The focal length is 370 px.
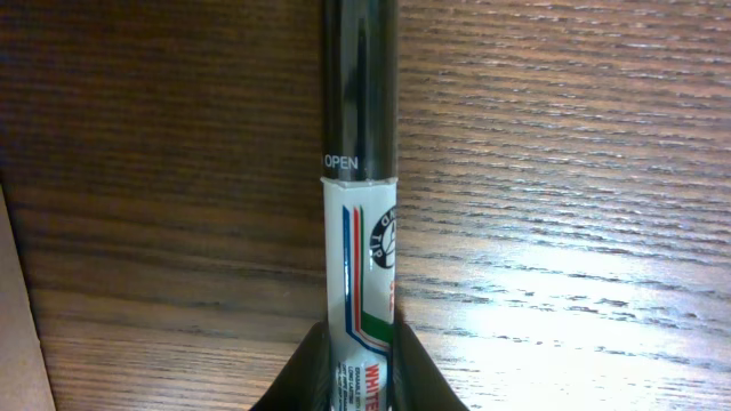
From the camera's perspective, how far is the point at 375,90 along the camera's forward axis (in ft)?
0.232

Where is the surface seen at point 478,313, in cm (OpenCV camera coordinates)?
(3.0, 2.8, 9.5)

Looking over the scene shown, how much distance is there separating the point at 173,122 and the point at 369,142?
46 mm

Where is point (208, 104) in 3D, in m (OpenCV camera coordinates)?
(-0.034, -0.022, 0.082)

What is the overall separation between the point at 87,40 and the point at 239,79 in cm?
3.4

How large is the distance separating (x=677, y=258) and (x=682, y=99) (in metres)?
0.038

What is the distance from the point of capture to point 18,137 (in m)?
0.086

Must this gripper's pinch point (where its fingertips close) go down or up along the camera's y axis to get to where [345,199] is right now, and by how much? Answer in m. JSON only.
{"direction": "up", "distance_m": 0.036}

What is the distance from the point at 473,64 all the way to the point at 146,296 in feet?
0.325

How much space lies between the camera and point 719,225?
0.086m

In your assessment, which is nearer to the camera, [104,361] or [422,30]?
[422,30]

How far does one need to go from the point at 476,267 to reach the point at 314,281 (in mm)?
41

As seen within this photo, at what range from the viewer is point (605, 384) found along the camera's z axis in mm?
100

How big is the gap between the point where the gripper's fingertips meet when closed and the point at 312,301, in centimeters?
1.6

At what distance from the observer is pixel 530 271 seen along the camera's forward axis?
0.091 meters

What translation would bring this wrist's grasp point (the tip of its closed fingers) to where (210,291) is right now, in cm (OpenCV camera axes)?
(-3.9, -1.2, 0.2)

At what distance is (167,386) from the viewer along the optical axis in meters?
0.106

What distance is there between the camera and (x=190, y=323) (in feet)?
0.327

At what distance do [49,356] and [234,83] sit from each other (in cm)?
9.6

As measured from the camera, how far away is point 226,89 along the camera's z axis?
8.1 centimetres

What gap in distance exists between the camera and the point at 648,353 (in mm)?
96

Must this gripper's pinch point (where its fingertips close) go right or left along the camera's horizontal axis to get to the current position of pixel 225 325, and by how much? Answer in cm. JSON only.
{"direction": "left", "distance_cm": 3.7}

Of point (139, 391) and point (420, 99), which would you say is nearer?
point (420, 99)

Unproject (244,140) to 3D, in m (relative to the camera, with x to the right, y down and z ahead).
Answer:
(-0.027, -0.014, 0.084)

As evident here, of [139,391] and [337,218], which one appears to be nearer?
[337,218]
